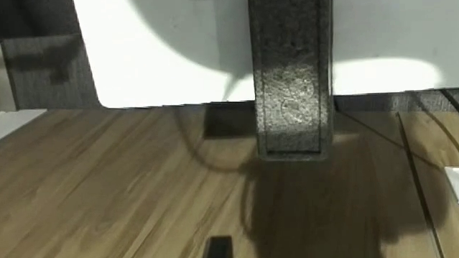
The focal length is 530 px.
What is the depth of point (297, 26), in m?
0.323
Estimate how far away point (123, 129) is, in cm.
120.6
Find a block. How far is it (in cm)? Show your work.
Position in the image: (291, 63)
Edges: (252, 61), (331, 60)
Size in the image = √((331 − 252)² + (61 − 60)²) = 79 px
Real size ≈ 5.0 cm
Depth = focal length × real size ÷ size in the image = 530 × 5.0 ÷ 79 = 33.5 cm
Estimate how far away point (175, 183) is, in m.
0.931
